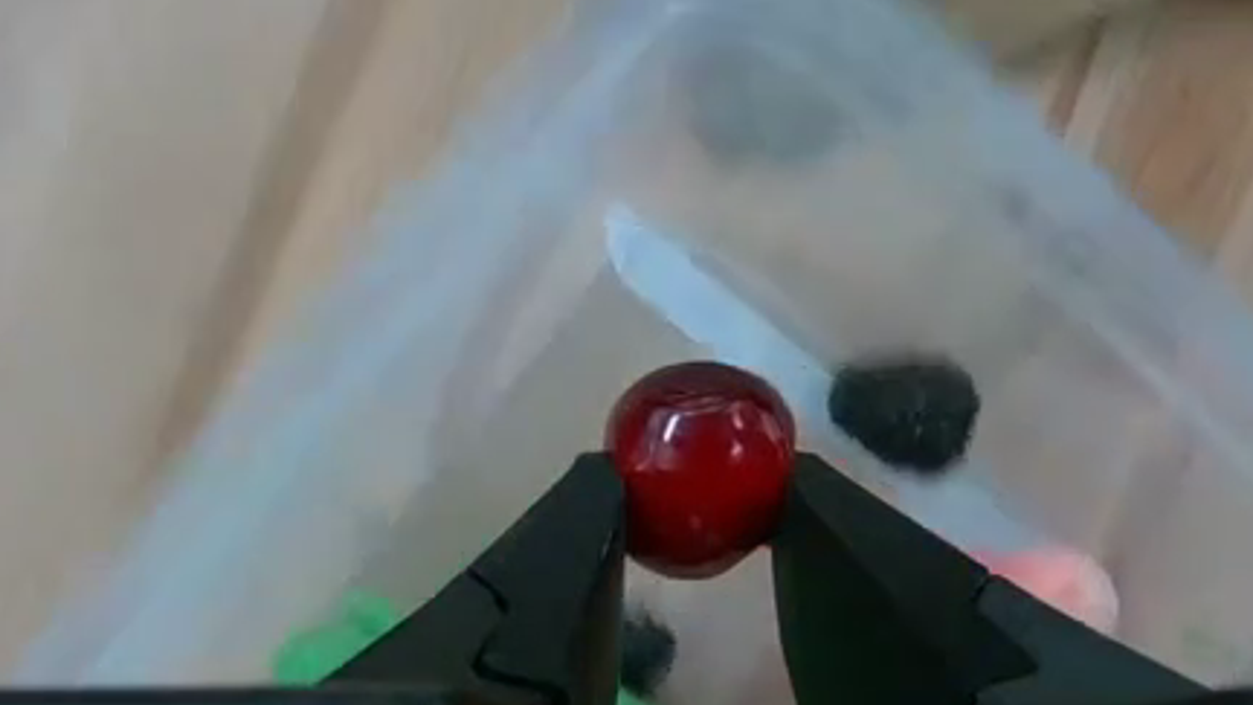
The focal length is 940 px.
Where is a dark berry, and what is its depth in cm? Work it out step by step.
Location: (903, 413)
Endpoints: (831, 397), (974, 423)
Size in pixels = √((974 - 831)² + (423 - 397)²) = 145 px
True size ≈ 2.7 cm
Depth = focal length × true size / size in pixels = 940 × 2.7 / 145 = 17.5 cm
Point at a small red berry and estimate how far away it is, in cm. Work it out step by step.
Location: (703, 462)
Endpoints: (682, 362), (729, 566)
Size in pixels = √((729 - 682)² + (566 - 362)²) = 209 px
True size ≈ 2.2 cm
Depth = focal length × true size / size in pixels = 940 × 2.2 / 209 = 9.9 cm
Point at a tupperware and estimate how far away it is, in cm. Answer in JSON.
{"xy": [1013, 216], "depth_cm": 19.4}
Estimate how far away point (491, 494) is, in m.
0.180
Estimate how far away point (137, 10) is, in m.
0.171
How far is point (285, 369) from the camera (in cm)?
17.5
